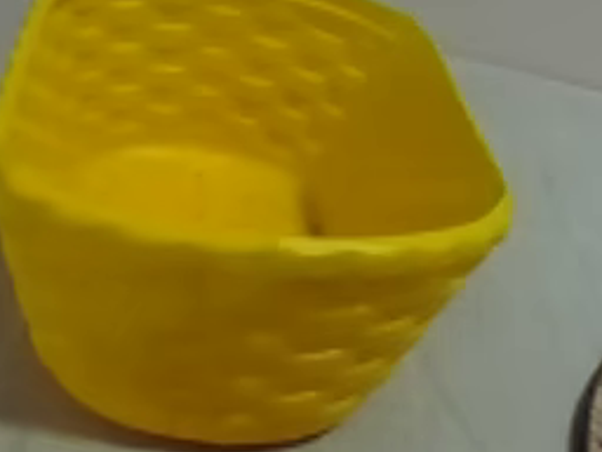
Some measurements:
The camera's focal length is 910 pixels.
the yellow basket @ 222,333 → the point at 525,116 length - 409 mm
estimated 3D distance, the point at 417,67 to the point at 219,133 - 126 mm
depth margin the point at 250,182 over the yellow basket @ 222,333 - 200 mm
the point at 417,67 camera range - 430 mm
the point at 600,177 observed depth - 595 mm
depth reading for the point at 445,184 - 373 mm
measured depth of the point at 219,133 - 503 mm
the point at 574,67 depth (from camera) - 701 mm
